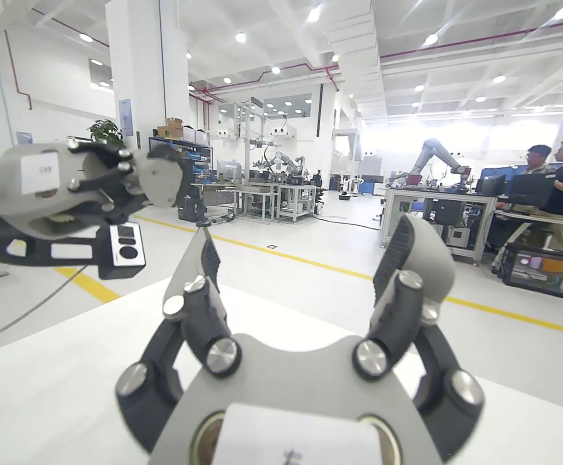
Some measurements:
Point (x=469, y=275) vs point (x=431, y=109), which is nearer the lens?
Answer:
The nearer to the camera, of point (x=469, y=275) and point (x=431, y=109), is point (x=469, y=275).
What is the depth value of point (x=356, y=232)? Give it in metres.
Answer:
The depth of point (x=356, y=232) is 3.86 m.
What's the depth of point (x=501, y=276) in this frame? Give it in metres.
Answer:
Point (x=501, y=276) appears at a camera distance of 2.21 m.
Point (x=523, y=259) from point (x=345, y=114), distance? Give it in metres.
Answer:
Measured point to point, point (x=523, y=259) and point (x=345, y=114) are 6.82 m apart.
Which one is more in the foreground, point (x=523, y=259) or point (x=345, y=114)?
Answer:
Of point (x=523, y=259) and point (x=345, y=114), the one in front from the camera's view is point (x=523, y=259).
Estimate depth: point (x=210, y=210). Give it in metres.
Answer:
Seen from the camera, point (x=210, y=210) lies at a depth of 4.70 m.
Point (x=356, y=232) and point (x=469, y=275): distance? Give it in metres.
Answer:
Going straight from point (x=356, y=232) to point (x=469, y=275) covers 1.82 m.
